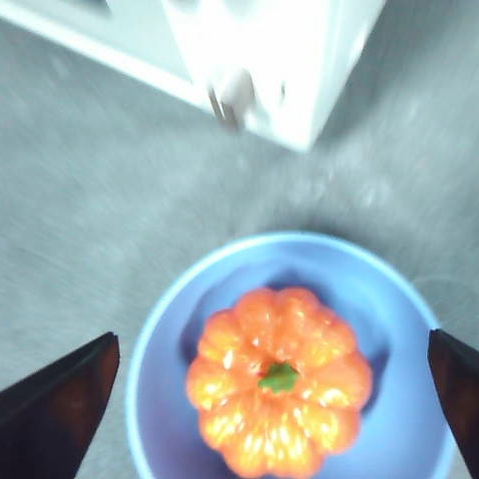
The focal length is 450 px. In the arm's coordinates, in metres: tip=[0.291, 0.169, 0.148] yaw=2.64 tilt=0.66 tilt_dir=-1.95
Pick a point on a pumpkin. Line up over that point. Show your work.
Pumpkin: pixel (280, 383)
Spot straight below the gripper: (288, 353)
Error right in the picture ≈ -0.004 m
Error up in the picture ≈ -0.012 m
Picture right, in the arm's axes = (cos(yaw), sin(yaw)) = (cos(2.64), sin(2.64)) = (-0.877, 0.481)
Picture up, in the arm's axes = (-sin(yaw), cos(yaw)) = (-0.481, -0.877)
Move = error right · picture right + error up · picture up = -0.004 · (-0.877, 0.481) + (-0.012) · (-0.481, -0.877) = (0.009, 0.009) m
Goal = tip + move = (0.291, 0.169) + (0.009, 0.009) = (0.300, 0.178) m
Length of the move = √(0.009² + 0.009²) = 0.013 m
Lined up before moving (within 0.02 m)? 0.013 < 0.02, so yes
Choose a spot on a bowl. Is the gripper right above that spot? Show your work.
Bowl: pixel (171, 319)
Spot straight below the gripper: (288, 353)
Error right in the picture ≈ -0.054 m
Error up in the picture ≈ 0.015 m
Picture right, in the arm's axes = (cos(yaw), sin(yaw)) = (cos(2.64), sin(2.64)) = (-0.877, 0.481)
Picture up, in the arm's axes = (-sin(yaw), cos(yaw)) = (-0.481, -0.877)
Move = error right · picture right + error up · picture up = -0.054 · (-0.877, 0.481) + 0.015 · (-0.481, -0.877) = (0.040, -0.039) m
Goal = tip + move = (0.291, 0.169) + (0.040, -0.039) = (0.331, 0.130) m
Length of the move = √(0.040² + (-0.039)²) = 0.056 m
Lined up (within 0.02 m)? 0.056 ≥ 0.02, so no
